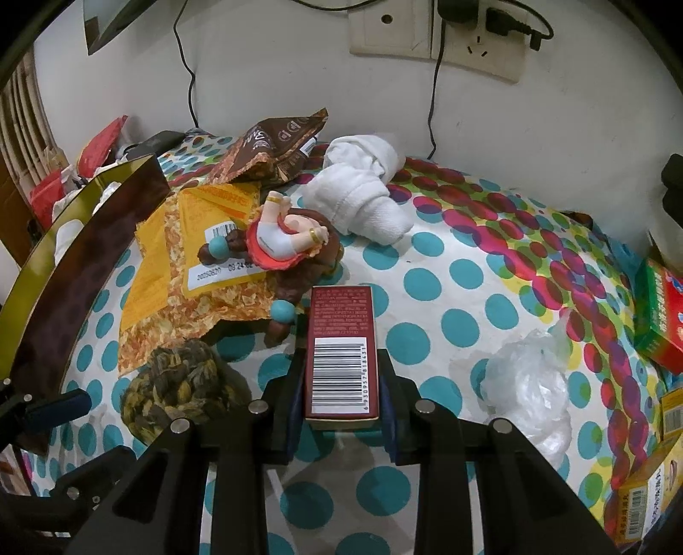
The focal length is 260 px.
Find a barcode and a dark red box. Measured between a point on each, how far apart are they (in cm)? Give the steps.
Barcode: at (340, 359), depth: about 10.2 cm
Dark red box: at (342, 399), depth: about 9.1 cm
Gap in the image plane: about 1.3 cm
Depth gap = 10.2 - 9.1 = 1.1 cm
Straight-line distance = sqrt(gap in the image plane^2 + depth gap^2) = sqrt(1.3^2 + 1.1^2) = 1.7 cm
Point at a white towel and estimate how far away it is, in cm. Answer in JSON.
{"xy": [347, 195], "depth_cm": 15.5}
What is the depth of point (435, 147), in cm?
24.3
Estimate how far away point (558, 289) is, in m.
0.149
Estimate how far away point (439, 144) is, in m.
0.239
